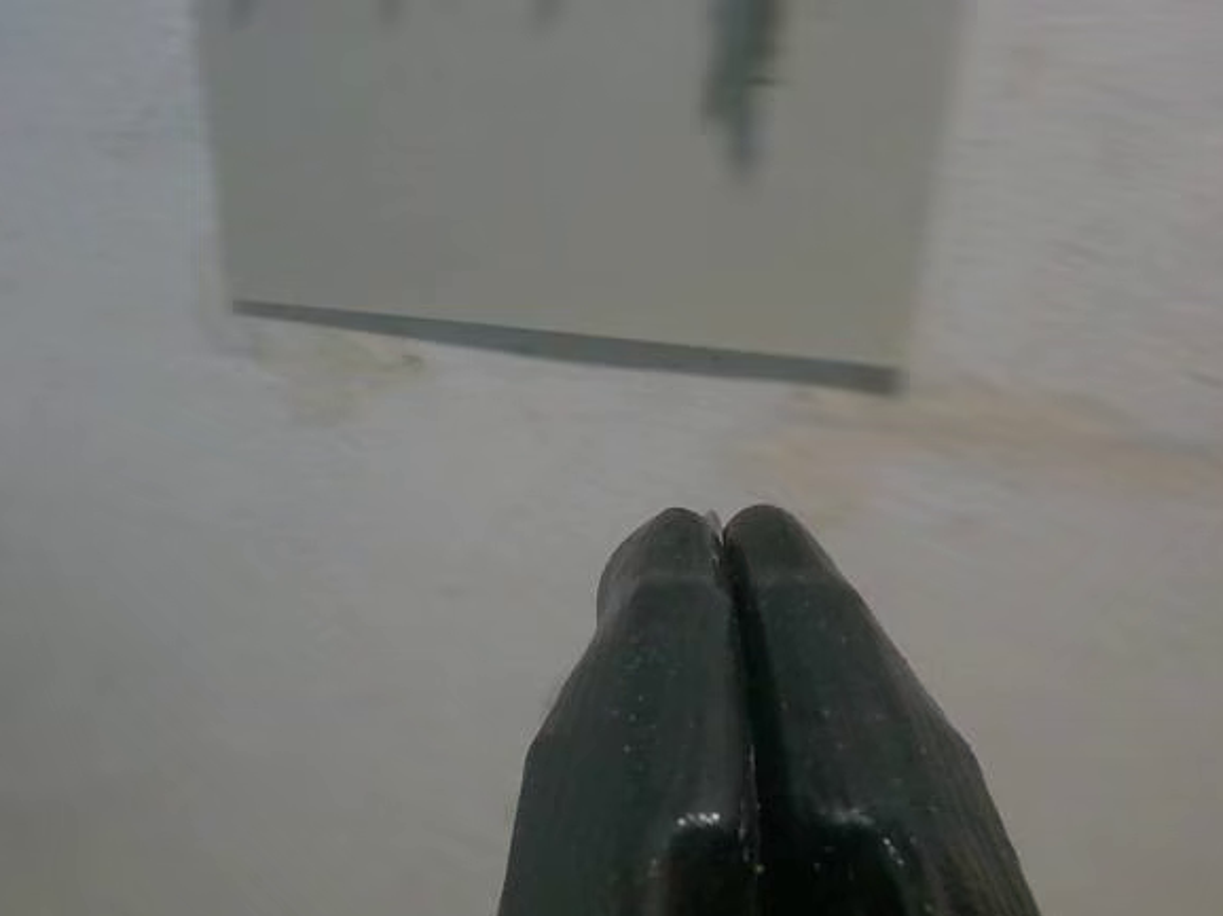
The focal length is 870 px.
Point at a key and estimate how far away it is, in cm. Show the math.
Position in the image: (741, 75)
Edges: (705, 80), (768, 86)
Apparent size = sqrt((768 - 705)**2 + (86 - 80)**2) = 63 px
Physical size ~ 2.2 cm
Distance from the camera = focal length * physical size / apparent size = 870 * 2.2 / 63 = 30.4 cm
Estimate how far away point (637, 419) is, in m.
0.360
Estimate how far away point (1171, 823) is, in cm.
36.2
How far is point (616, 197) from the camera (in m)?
0.328
